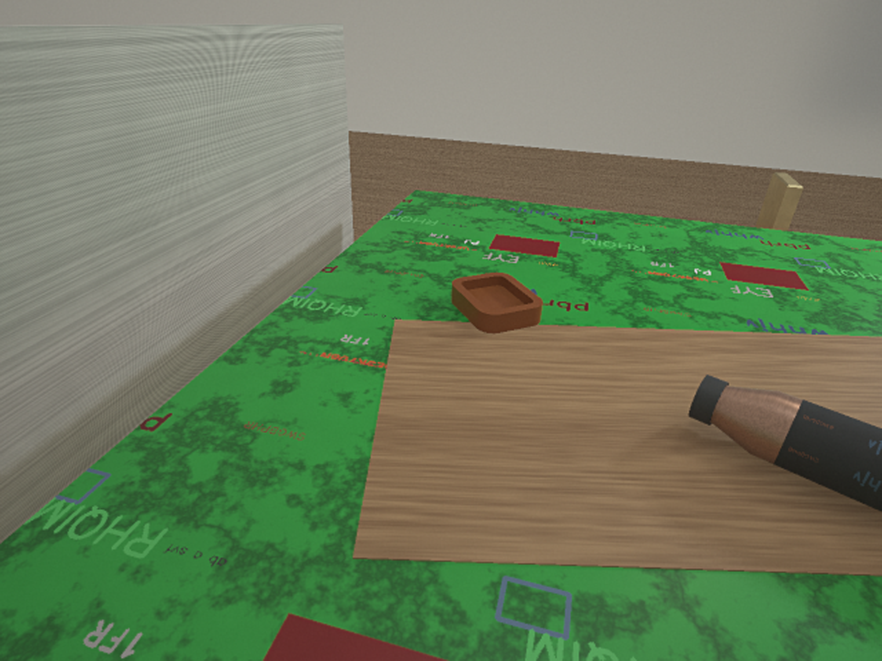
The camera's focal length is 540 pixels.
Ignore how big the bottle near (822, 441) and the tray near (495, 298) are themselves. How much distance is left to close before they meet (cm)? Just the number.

14.8

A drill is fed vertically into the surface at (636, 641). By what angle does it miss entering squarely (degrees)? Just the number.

0

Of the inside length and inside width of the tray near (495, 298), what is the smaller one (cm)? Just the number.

4.5

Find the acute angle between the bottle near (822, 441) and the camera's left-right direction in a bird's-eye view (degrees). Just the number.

40

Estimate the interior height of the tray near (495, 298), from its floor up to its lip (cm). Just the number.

1.0

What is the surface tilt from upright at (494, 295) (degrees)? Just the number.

90

